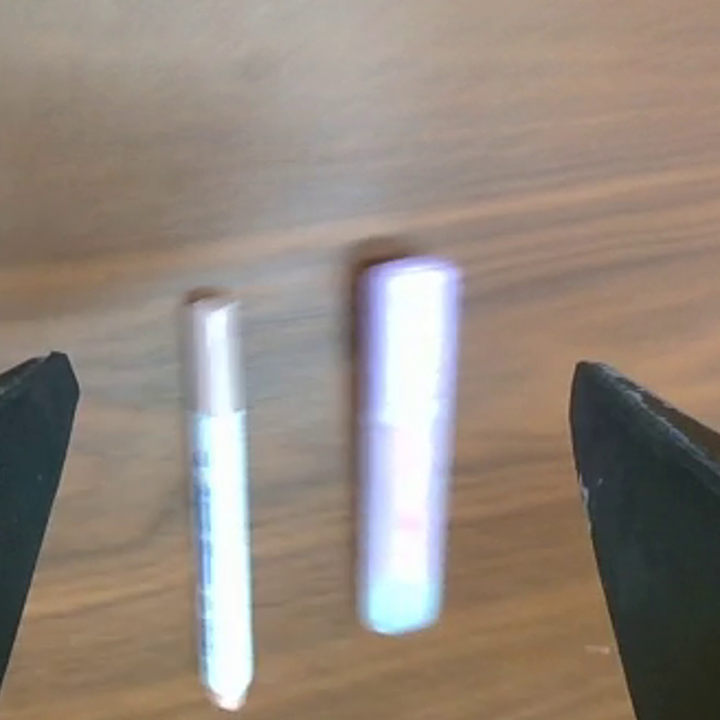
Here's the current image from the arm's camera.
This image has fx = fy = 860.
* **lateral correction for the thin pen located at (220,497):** left
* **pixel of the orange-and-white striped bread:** no orange-and-white striped bread in this image
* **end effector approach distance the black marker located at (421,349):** not in this picture
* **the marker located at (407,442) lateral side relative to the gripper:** right
